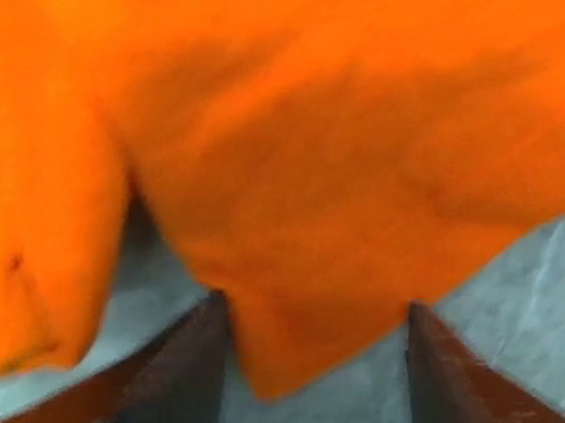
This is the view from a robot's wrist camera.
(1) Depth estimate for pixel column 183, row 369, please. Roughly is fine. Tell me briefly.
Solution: The range from the camera to pixel column 183, row 369 is 0.11 meters.
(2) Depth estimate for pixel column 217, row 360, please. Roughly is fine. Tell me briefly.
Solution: The range from the camera to pixel column 217, row 360 is 0.13 meters.
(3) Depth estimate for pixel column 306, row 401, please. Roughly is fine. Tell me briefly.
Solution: The range from the camera to pixel column 306, row 401 is 0.16 meters.
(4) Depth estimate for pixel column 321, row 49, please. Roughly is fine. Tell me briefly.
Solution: The range from the camera to pixel column 321, row 49 is 0.13 meters.
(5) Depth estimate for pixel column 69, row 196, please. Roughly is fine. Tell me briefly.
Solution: The range from the camera to pixel column 69, row 196 is 0.11 meters.
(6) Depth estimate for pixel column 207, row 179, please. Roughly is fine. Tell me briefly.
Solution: The range from the camera to pixel column 207, row 179 is 0.13 meters.
